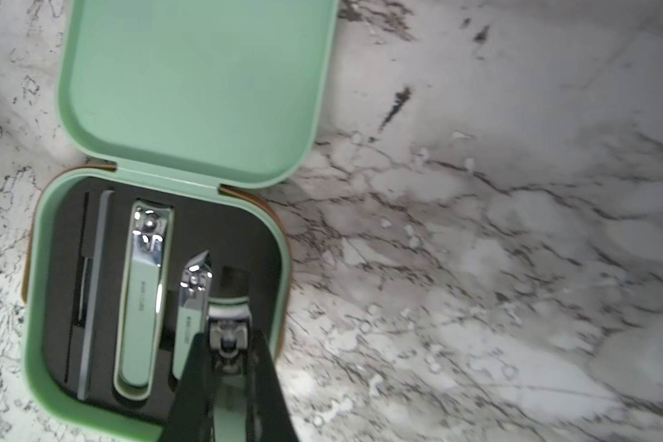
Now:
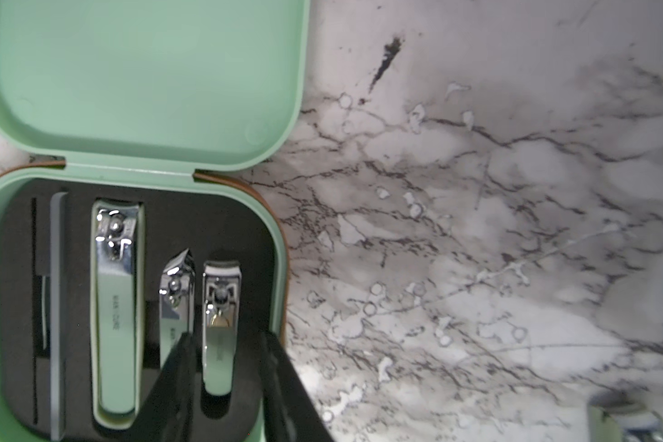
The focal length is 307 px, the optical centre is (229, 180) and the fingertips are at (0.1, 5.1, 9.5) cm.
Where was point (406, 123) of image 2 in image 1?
[411, 163]
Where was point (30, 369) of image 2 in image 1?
[67, 335]
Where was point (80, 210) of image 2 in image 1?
[122, 207]
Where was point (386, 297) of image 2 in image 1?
[381, 318]
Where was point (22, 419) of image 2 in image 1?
[55, 377]
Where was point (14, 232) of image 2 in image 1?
[68, 219]
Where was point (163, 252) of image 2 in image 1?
[187, 251]
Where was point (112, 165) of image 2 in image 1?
[153, 173]
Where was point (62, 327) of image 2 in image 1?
[96, 303]
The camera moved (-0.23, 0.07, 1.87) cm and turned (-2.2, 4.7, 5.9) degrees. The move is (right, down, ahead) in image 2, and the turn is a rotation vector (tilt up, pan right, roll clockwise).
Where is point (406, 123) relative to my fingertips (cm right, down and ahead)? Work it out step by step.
Match in image 1: (411, 163)
Lens distortion: small
Without the rotation = (411, 163) rotated by (2.2, -4.7, -5.9) degrees = (376, 135)
Parallax in x = 376 − 406 = -30 px
Pixels from centre = 376 − 229 = 147 px
Depth = (focal length × move right − pixels from centre × move ahead) ÷ parallax = (307 × (-0.23) − 147 × 1.87) ÷ (-30) = (-70.61 − 274.89) ÷ (-30) = -345.5 ÷ (-30) = 11.5 cm
Right of the camera ≈ 6.7 cm
Down from the camera ≈ -2.0 cm
Offset = (right, down, depth) − fingertips = (6.7, -2.0, 11.5) − (0.1, 5.1, 9.5) = (6.6, -7.1, 2.0) cm
Would the fingertips close on that exact spot? no
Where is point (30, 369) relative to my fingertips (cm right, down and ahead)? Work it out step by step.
Match in image 1: (67, 335)
Lens distortion: small
Without the rotation = (67, 335) rotated by (2.2, -4.7, -5.9) degrees = (54, 345)
Parallax in x = 54 − 30 = 24 px
Pixels from centre = 54 − 229 = -175 px
Depth = (focal length × move right − pixels from centre × move ahead) ÷ parallax = (307 × (-0.23) − (-175) × 1.87) ÷ 24 = (-70.61 − (-327.25)) ÷ 24 = 256.64 ÷ 24 = 10.7 cm
Right of the camera ≈ -7.0 cm
Down from the camera ≈ 6.2 cm
Offset = (right, down, depth) − fingertips = (-7.0, 6.2, 10.7) − (0.1, 5.1, 9.5) = (-7.1, 1.1, 1.2) cm
Would the fingertips close on that exact spot? no
